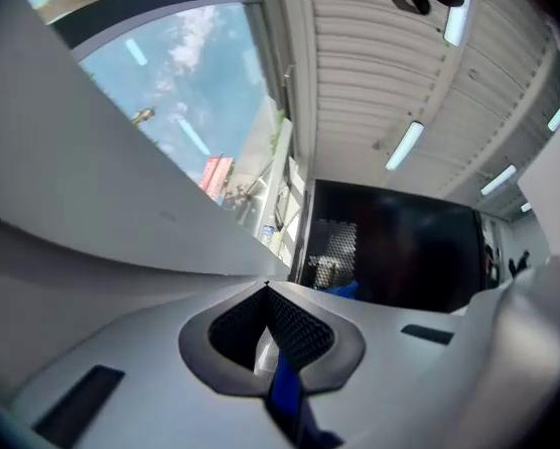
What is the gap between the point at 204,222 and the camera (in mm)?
168

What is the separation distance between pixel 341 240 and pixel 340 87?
2725mm

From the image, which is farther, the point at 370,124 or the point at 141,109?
the point at 370,124

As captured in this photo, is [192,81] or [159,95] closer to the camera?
[159,95]

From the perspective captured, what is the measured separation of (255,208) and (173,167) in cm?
155.9

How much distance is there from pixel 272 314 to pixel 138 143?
0.503ft

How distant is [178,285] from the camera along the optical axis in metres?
0.174

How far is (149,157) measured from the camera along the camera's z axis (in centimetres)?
8.2

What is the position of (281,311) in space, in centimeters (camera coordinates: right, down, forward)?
(0.2, 5.9, 9.8)

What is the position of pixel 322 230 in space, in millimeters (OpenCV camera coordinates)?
(62, 9, 221)

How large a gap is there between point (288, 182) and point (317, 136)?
1.197 meters

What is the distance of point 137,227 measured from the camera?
86 mm

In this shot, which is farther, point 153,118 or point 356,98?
point 356,98

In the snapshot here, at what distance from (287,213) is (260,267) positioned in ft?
7.282

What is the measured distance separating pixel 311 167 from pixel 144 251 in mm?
3901

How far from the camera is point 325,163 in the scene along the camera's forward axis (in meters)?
3.530

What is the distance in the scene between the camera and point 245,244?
1.018ft

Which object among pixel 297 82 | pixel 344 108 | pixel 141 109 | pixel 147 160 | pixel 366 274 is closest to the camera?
pixel 147 160

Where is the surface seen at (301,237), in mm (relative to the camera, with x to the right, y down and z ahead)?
(373, 228, 2640)

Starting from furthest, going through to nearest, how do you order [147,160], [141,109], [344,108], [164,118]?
[344,108]
[164,118]
[141,109]
[147,160]

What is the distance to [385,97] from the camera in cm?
167.7

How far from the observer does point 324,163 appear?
3.538 m

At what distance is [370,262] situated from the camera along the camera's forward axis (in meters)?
0.201
